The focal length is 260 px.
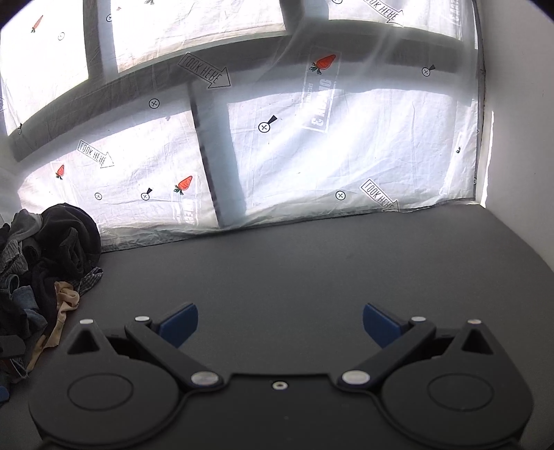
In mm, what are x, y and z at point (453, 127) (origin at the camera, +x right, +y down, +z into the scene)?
(533, -354, 623)

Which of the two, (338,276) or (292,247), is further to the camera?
(292,247)

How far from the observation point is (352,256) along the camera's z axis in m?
0.618

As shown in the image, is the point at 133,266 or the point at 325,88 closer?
the point at 325,88

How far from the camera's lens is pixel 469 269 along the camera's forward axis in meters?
0.514

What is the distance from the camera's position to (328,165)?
0.705 meters

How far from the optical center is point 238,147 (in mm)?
643

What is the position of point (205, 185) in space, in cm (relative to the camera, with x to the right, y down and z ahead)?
(-22.0, -15.8, 70.1)

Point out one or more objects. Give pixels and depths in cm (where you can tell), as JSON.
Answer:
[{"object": "white wall", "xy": [519, 138]}, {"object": "white sheet", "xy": [329, 145], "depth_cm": 66.7}]

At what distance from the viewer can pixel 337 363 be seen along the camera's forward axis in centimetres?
39.4

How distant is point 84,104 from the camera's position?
50.2 centimetres

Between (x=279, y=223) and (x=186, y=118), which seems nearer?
(x=186, y=118)

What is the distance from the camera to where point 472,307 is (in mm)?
425

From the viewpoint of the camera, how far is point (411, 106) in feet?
1.974

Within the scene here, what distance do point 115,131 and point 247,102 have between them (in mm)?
387

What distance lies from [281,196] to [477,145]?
70.5cm

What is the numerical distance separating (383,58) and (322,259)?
560 mm

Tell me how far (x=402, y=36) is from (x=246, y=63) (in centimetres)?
42.7
